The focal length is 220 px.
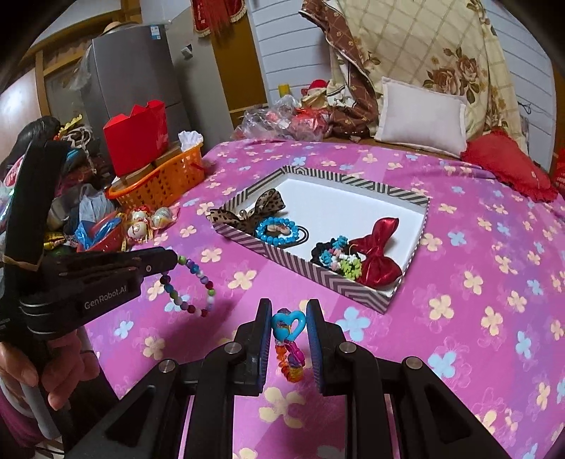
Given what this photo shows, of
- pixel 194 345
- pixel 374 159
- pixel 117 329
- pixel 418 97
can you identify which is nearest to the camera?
pixel 194 345

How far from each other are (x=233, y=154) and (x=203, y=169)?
16.9 centimetres

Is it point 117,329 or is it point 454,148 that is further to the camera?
point 454,148

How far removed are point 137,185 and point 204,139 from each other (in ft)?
4.645

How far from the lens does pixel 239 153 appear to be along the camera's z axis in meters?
0.734

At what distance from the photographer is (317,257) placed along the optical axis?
29.3 cm

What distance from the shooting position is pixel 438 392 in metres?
0.046

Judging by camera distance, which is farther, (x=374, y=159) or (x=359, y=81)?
(x=359, y=81)

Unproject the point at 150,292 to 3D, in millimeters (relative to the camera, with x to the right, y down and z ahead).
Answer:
(-226, 70, 315)

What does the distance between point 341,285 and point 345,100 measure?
0.932 m

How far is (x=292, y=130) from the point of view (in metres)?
0.864

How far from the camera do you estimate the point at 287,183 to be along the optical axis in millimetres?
488

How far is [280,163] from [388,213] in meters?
0.375

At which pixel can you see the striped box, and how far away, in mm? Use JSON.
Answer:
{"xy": [353, 286], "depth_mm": 224}

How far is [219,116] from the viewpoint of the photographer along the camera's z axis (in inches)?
53.29

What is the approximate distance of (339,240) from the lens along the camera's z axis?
0.289m

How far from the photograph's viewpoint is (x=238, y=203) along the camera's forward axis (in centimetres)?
42.1

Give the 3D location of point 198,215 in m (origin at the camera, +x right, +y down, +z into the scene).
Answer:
(-0.193, -0.082, 0.465)

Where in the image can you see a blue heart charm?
(288, 325)
